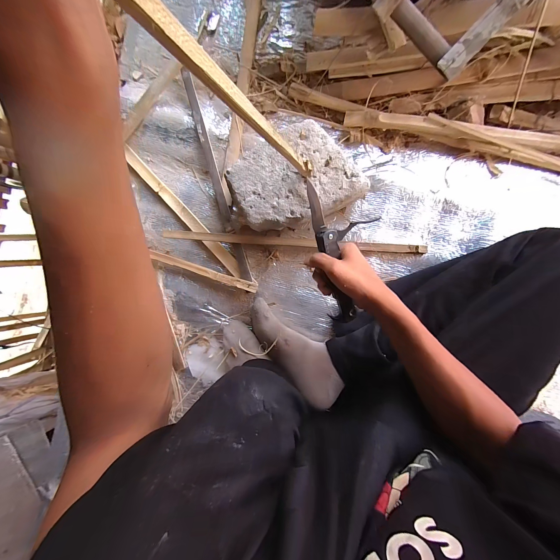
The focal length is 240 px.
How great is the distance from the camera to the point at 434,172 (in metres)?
0.452

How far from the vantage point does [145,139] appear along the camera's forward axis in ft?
1.701

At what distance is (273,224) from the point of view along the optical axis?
1.381ft

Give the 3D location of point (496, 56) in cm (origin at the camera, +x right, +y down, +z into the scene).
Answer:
(36.4, -37.6, 39.8)

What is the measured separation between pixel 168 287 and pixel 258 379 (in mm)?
316

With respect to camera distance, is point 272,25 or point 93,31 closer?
point 93,31

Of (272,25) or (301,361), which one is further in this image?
(272,25)

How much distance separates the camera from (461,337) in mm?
350

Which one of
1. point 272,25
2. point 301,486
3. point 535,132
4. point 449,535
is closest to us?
point 301,486

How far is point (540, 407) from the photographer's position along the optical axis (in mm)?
430

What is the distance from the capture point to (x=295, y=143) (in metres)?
0.386

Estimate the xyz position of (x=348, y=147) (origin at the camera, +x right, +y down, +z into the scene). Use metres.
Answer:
(0.137, -0.267, 0.476)

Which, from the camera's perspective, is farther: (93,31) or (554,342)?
(554,342)

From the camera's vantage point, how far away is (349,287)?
317 mm

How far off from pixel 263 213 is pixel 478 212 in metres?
0.397

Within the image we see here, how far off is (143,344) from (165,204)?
428mm

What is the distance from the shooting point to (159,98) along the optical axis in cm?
50.6

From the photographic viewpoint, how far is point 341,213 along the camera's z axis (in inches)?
18.69

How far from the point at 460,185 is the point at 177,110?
0.589 m

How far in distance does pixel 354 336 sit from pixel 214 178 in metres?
0.418

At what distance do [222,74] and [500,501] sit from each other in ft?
1.365

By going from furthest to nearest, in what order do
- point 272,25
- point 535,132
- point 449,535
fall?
point 272,25, point 535,132, point 449,535

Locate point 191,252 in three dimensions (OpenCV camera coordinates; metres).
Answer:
(-0.196, -0.061, 0.525)
